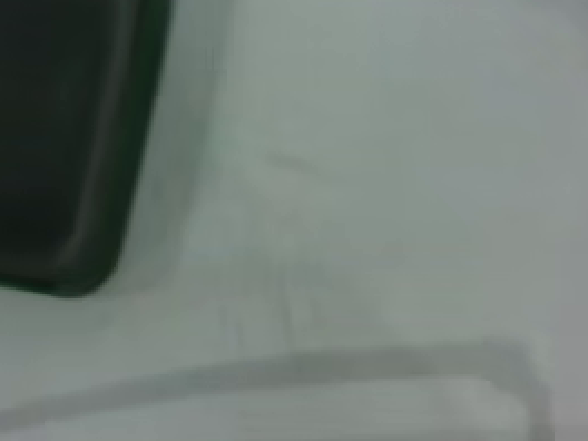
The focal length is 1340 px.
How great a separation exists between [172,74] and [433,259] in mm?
61

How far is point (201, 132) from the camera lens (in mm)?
254

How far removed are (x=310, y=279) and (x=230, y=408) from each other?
0.091 feet

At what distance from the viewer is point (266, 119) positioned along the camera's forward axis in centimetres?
25.2

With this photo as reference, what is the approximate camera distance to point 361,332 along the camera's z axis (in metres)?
0.241

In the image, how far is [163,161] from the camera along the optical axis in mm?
254

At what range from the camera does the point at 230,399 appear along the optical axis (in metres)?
0.245

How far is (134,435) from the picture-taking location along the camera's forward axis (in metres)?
0.247

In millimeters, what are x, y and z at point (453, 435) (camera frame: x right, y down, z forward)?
(27, 37, 235)

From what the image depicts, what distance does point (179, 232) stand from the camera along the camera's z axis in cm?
25.1

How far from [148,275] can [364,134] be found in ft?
0.157

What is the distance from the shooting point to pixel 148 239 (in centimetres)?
25.2

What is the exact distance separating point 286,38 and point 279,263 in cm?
4.3

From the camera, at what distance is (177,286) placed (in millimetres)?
250

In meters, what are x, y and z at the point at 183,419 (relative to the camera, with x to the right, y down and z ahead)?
(-0.020, 0.037, 0.246)

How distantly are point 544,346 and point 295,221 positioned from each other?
4.9cm

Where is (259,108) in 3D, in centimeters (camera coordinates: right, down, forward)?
(-0.6, -2.1, 25.3)

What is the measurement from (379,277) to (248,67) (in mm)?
47
